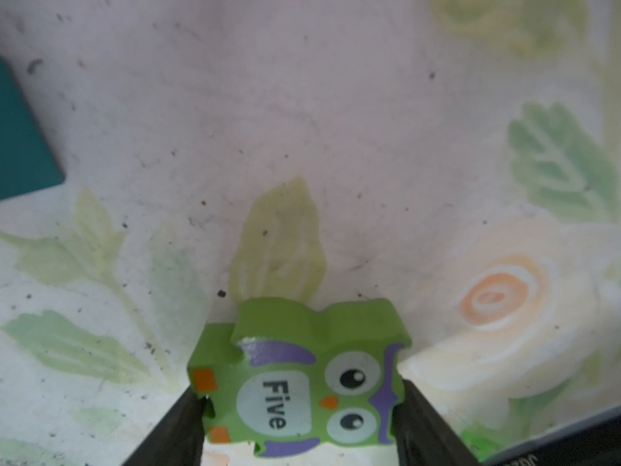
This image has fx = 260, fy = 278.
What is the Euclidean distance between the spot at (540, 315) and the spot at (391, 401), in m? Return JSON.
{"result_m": 0.066}
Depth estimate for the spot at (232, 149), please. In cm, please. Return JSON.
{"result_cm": 7.4}
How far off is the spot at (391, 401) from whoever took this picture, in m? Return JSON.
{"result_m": 0.083}
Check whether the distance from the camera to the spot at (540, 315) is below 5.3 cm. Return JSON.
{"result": false}
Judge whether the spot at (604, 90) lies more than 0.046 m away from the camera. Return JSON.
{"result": true}
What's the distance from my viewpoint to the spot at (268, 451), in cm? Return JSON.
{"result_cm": 8.9}
